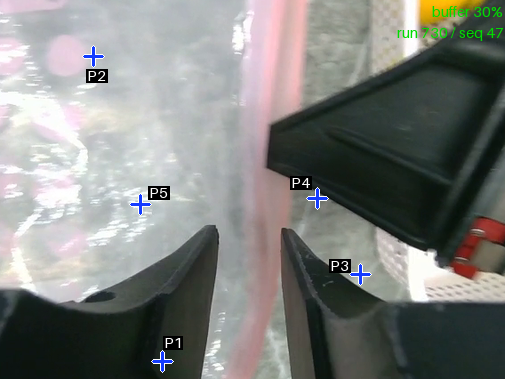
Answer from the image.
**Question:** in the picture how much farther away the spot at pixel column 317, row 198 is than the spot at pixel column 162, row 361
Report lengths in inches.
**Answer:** ~9.5in

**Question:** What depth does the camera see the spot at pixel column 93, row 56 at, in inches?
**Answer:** ~10.3in

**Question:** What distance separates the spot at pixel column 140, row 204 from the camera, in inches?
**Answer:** ~11.0in

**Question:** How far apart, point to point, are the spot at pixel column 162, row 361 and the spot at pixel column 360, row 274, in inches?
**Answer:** ~11.4in

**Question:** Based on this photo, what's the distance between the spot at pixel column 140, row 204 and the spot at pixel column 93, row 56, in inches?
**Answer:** ~4.6in

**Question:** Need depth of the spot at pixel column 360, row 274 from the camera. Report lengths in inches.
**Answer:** ~13.0in

